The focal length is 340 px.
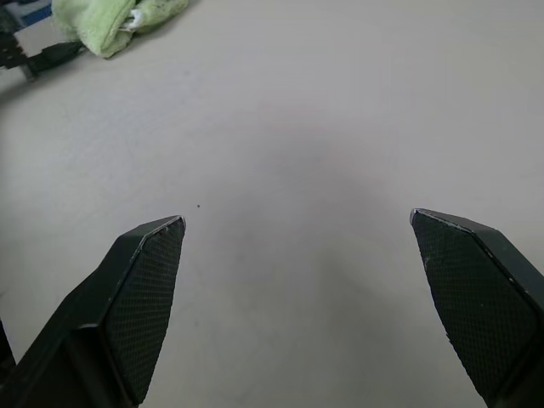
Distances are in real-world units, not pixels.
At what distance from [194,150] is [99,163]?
88 mm

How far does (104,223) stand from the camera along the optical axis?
0.747 feet

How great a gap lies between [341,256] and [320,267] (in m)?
0.011

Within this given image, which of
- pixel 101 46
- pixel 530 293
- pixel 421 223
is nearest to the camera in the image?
pixel 530 293

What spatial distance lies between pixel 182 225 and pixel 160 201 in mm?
132

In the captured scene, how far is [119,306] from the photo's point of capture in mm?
61

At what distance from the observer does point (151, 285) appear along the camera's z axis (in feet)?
0.246

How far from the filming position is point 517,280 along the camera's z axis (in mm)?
61

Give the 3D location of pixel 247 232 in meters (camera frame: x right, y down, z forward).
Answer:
(-0.011, 0.016, 0.185)

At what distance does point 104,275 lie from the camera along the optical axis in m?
0.065

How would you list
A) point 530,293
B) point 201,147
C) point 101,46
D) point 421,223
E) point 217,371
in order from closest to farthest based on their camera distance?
1. point 530,293
2. point 421,223
3. point 217,371
4. point 201,147
5. point 101,46

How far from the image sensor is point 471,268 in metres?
0.073

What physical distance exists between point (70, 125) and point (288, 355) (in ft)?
1.005

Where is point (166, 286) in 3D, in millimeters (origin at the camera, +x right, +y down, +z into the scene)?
(-26, 21, 85)

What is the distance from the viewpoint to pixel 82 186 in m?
0.261

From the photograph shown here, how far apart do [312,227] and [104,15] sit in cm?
37.3

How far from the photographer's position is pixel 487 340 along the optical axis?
0.221 ft

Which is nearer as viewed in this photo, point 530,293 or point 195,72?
point 530,293

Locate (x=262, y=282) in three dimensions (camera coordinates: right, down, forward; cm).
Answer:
(-0.3, 3.9, 16.6)

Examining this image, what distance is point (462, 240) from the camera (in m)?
0.076

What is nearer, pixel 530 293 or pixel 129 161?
pixel 530 293
